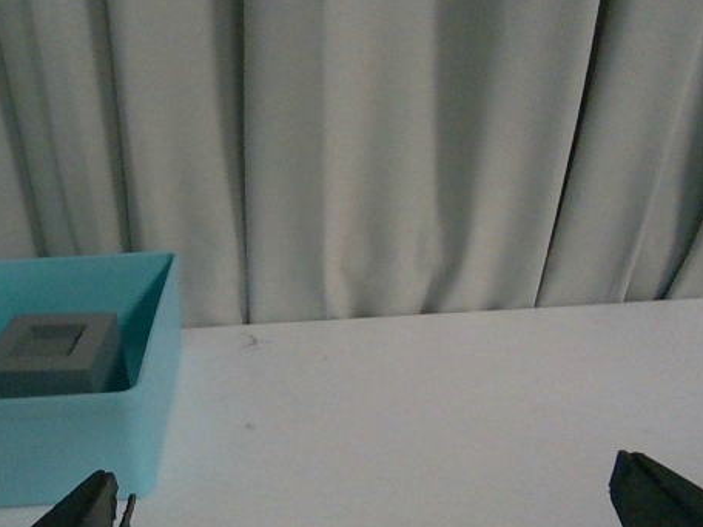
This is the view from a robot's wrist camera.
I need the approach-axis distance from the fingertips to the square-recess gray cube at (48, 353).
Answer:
33.7 cm forward.
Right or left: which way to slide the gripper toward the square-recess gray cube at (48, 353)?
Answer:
Pretty sure it's left.
